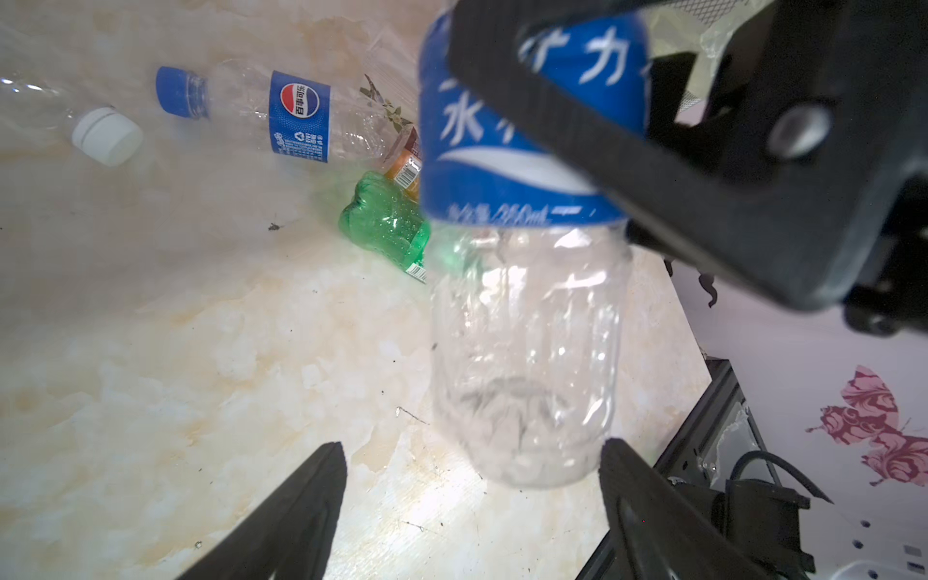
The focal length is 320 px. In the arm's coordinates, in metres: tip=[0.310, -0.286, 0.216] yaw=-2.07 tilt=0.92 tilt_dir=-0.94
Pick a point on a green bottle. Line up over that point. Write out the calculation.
Green bottle: at (384, 220)
Spot straight below the gripper: (340, 422)
Error right in the image ≈ 0.009 m
Error up in the image ≈ 0.149 m
Image right, in the arm's axes = (cos(yaw), sin(yaw)) = (cos(-2.07), sin(-2.07)) = (-0.479, -0.878)
Image up, in the arm's axes = (-sin(yaw), cos(yaw)) = (0.878, -0.479)
Move = error right * image right + error up * image up = 0.009 * (-0.479, -0.878) + 0.149 * (0.878, -0.479) = (0.127, -0.079) m
Target = tip + move = (0.310, -0.286) + (0.127, -0.079) = (0.437, -0.365) m
Length of the move = sqrt(0.127^2 + (-0.079)^2) = 0.150 m
Lined up to begin with (within 0.02 m)? 0.150 >= 0.02, so no
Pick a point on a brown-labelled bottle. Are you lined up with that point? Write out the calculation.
Brown-labelled bottle: at (403, 170)
Spot straight below the gripper: (340, 422)
Error right in the image ≈ 0.019 m
Error up in the image ≈ 0.195 m
Image right, in the arm's axes = (cos(yaw), sin(yaw)) = (cos(-2.07), sin(-2.07)) = (-0.479, -0.878)
Image up, in the arm's axes = (-sin(yaw), cos(yaw)) = (0.878, -0.479)
Move = error right * image right + error up * image up = 0.019 * (-0.479, -0.878) + 0.195 * (0.878, -0.479) = (0.162, -0.110) m
Target = tip + move = (0.310, -0.286) + (0.162, -0.110) = (0.472, -0.396) m
Length of the move = sqrt(0.162^2 + (-0.110)^2) = 0.196 m
Lined up (within 0.02 m)? 0.196 >= 0.02, so no
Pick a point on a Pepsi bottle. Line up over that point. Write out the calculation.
Pepsi bottle: at (298, 117)
Spot straight below the gripper: (340, 422)
Error right in the image ≈ -0.066 m
Error up in the image ≈ 0.208 m
Image right, in the arm's axes = (cos(yaw), sin(yaw)) = (cos(-2.07), sin(-2.07)) = (-0.479, -0.878)
Image up, in the arm's axes = (-sin(yaw), cos(yaw)) = (0.878, -0.479)
Move = error right * image right + error up * image up = -0.066 * (-0.479, -0.878) + 0.208 * (0.878, -0.479) = (0.214, -0.042) m
Target = tip + move = (0.310, -0.286) + (0.214, -0.042) = (0.524, -0.328) m
Length of the move = sqrt(0.214^2 + (-0.042)^2) = 0.218 m
Lined up to begin with (within 0.02 m)? 0.218 >= 0.02, so no
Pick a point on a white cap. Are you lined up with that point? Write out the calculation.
White cap: at (106, 136)
Spot straight below the gripper: (340, 422)
Error right in the image ≈ -0.169 m
Error up in the image ≈ 0.165 m
Image right, in the arm's axes = (cos(yaw), sin(yaw)) = (cos(-2.07), sin(-2.07)) = (-0.479, -0.878)
Image up, in the arm's axes = (-sin(yaw), cos(yaw)) = (0.878, -0.479)
Move = error right * image right + error up * image up = -0.169 * (-0.479, -0.878) + 0.165 * (0.878, -0.479) = (0.226, 0.069) m
Target = tip + move = (0.310, -0.286) + (0.226, 0.069) = (0.536, -0.217) m
Length of the move = sqrt(0.226^2 + 0.069^2) = 0.236 m
Lined up (within 0.02 m)? 0.236 >= 0.02, so no
